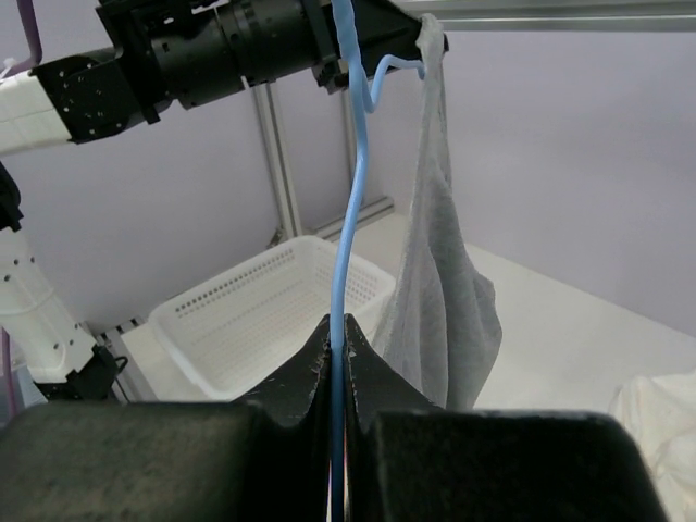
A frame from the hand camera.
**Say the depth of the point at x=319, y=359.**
The depth is 10.5 centimeters.

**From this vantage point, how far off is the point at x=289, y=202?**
90.4 centimeters.

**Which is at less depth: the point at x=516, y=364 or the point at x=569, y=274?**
The point at x=516, y=364 is closer to the camera.

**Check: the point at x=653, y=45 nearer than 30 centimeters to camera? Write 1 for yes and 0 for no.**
0

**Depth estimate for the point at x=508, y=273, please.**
Maybe 86.7 centimeters.

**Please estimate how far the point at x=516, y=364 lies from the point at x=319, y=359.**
About 64.1 centimeters, straight-line.

